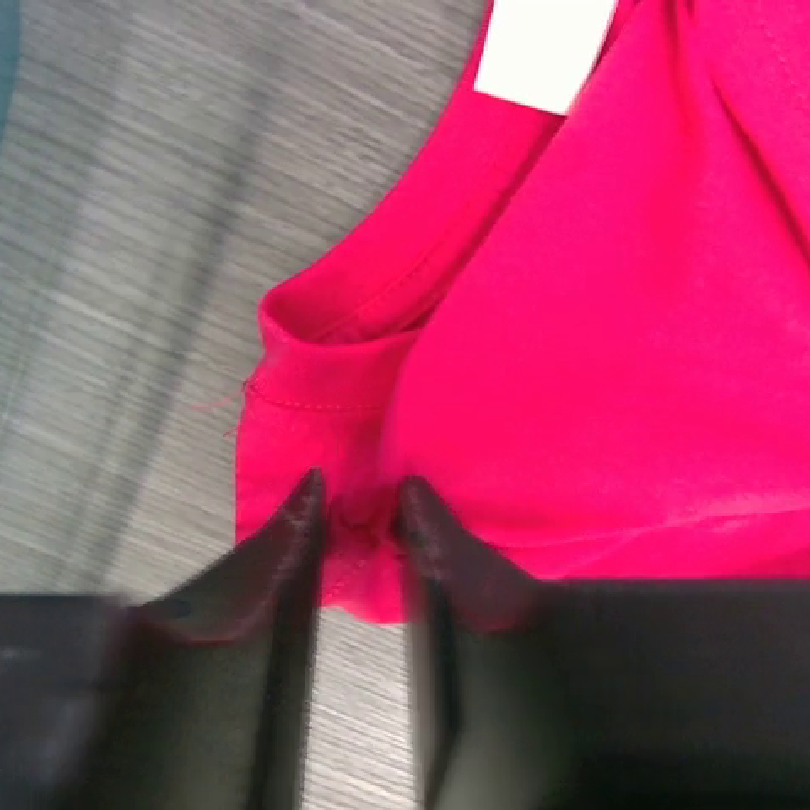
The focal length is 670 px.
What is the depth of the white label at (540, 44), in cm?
15.3
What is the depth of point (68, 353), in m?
0.170
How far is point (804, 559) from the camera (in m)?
0.174
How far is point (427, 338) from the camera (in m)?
0.158
